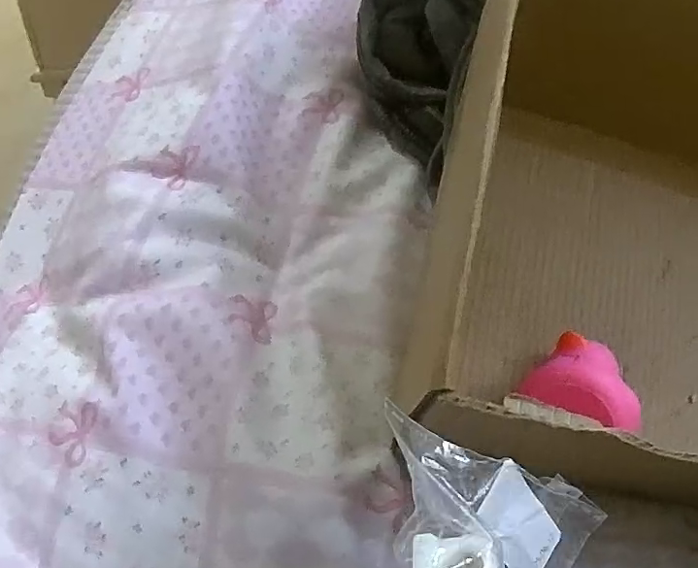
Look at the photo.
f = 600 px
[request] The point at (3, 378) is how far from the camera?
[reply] 225 mm
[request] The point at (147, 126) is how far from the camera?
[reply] 282 mm
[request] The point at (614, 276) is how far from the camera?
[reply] 241 mm
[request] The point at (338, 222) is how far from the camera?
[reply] 264 mm
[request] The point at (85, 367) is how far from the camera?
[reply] 217 mm
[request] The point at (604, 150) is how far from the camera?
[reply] 269 mm
